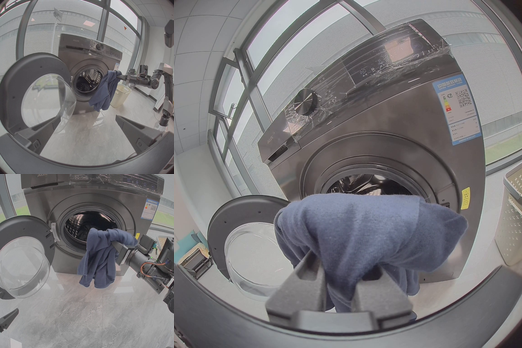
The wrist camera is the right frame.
Q: What's the z-distance of the point at (369,79) from the camera?
(a) 16.2 centimeters
(b) 9.0 centimeters
A: a
Q: In this picture, how far from the camera is the point at (331,94)?
(a) 45.2 centimeters
(b) 29.8 centimeters
(c) 19.6 centimeters
A: c
Q: What's the range from the camera to the point at (369,137)?
(a) 13.7 centimeters
(b) 22.1 centimeters
A: b
Q: depth of the point at (392,170)
(a) 23.4 centimeters
(b) 49.9 centimeters
(c) 227.9 centimeters
(d) 106.7 centimeters
A: a
